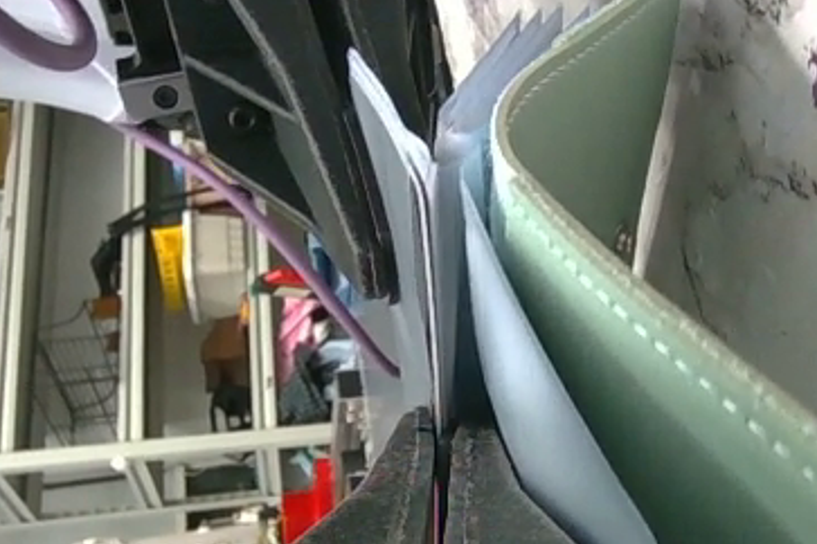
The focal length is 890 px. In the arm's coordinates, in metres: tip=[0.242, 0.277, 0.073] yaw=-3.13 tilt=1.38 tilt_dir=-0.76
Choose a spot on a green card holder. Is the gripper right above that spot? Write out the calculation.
Green card holder: pixel (750, 491)
Where the gripper would land: (783, 405)
Gap right in the image ~ 0.061 m, ignoring height (the point only appears left of the landing spot because of the viewpoint)
Gap up in the image ~ 0.006 m, ignoring height (the point only appears below the landing spot because of the viewpoint)
Image right, in the arm's axes = (cos(yaw), sin(yaw)) = (cos(-3.13), sin(-3.13)) = (-1.000, -0.012)
Image up, in the arm's axes = (-sin(yaw), cos(yaw)) = (0.012, -1.000)
Move = gap right * image right + gap up * image up = 0.061 * (-1.000, -0.012) + 0.006 * (0.012, -1.000) = (-0.061, -0.007) m
Goal = tip + move = (0.242, 0.277) + (-0.061, -0.007) = (0.181, 0.270) m
Distance to move = sqrt((-0.061)**2 + (-0.007)**2) = 0.061 m
Lined up (within 0.02 m)? 0.061 >= 0.02, so no
